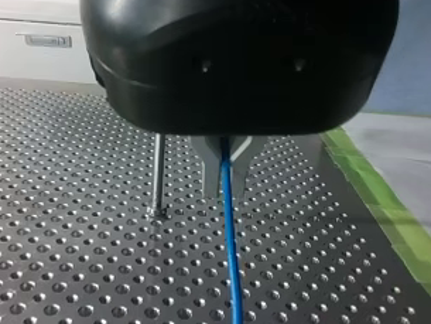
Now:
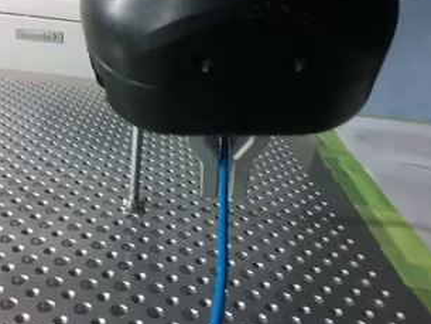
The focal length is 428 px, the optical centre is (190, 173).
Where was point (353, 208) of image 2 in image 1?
[365, 208]
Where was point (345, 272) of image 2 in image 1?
[358, 270]
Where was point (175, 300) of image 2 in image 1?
[202, 302]
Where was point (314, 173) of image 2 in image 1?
[325, 173]
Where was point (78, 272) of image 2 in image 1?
[111, 278]
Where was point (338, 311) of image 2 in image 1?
[353, 308]
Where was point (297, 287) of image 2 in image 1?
[314, 287]
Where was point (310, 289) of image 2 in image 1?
[326, 288]
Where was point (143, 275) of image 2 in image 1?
[171, 279]
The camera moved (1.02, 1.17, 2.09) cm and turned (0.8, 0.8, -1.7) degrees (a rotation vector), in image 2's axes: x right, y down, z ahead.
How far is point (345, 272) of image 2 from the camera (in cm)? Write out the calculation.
In image 1: (358, 270)
Lens distortion: small
With the camera's turn undone = (358, 270) rotated by (-0.8, -0.8, 1.7) degrees = (349, 281)
Parallax in y = 281 - 272 = 9 px, too small to triangulate
Depth ≈ 30.1 cm
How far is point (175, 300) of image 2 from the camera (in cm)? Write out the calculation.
In image 1: (202, 302)
Lens distortion: small
With the camera's turn undone = (202, 302) rotated by (-0.8, -0.8, 1.7) degrees = (192, 309)
Parallax in x = 192 - 175 = 17 px
Pixels from centre = 192 - 190 = 2 px
Depth = (focal length · move right - pixels from centre · move ahead) / parallax = (428 · 1.02 - 2 · 2.09) / 17 = (436.56 - 4.18) / 17 = 432.38 / 17 = 25.4 cm
